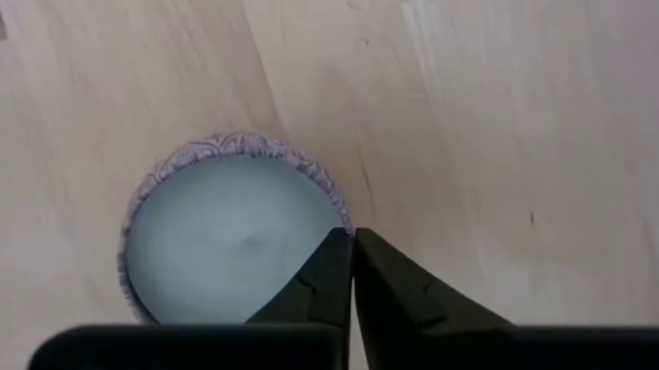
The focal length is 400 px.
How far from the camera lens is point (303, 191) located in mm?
103

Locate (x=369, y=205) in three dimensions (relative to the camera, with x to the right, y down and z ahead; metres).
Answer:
(0.013, 0.007, 0.131)

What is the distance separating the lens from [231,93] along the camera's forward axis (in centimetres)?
13.3

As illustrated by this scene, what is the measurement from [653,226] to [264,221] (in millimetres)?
110

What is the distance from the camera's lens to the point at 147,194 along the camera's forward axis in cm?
9.8

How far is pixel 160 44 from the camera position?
0.442ft

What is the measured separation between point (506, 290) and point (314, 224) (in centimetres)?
6.7

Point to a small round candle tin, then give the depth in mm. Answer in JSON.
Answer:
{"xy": [232, 241], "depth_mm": 105}

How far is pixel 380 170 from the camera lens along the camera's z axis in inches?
5.03

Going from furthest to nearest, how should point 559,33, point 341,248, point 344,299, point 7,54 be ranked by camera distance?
point 7,54 → point 559,33 → point 341,248 → point 344,299

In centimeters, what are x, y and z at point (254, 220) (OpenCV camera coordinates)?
(-2.0, 0.9, 10.4)

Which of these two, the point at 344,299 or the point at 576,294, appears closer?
the point at 344,299

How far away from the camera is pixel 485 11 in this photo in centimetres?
11.3

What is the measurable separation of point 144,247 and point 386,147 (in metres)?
0.08

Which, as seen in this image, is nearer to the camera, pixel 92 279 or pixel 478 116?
pixel 478 116

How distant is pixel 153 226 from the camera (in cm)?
10.0

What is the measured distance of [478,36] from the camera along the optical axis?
0.12 metres

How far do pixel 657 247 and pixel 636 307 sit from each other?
19 mm
